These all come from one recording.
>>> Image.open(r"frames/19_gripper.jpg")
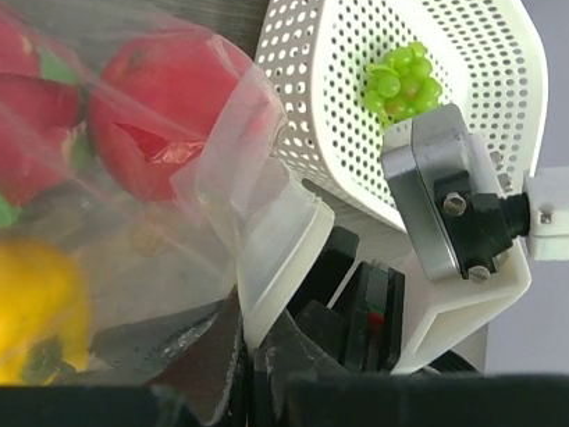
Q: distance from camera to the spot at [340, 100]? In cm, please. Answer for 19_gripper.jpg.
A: 45.9
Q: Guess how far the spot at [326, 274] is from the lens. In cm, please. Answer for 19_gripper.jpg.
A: 19.6
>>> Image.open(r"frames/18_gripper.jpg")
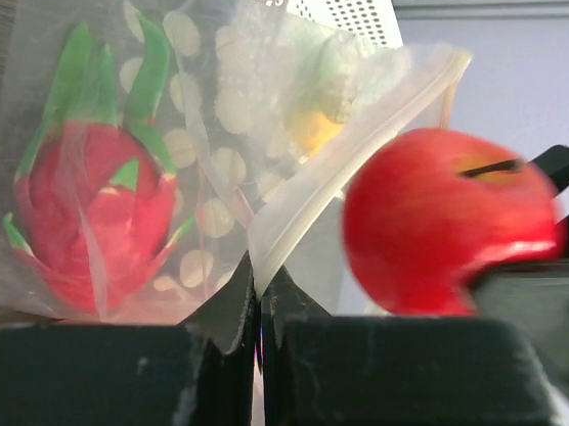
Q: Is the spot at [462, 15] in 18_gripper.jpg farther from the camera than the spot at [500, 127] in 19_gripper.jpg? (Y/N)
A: Y
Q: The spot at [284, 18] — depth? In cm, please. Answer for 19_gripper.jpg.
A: 35.6
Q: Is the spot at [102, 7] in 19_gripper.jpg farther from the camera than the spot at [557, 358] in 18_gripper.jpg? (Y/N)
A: Y
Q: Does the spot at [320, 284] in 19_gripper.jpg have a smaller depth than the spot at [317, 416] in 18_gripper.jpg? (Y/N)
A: N
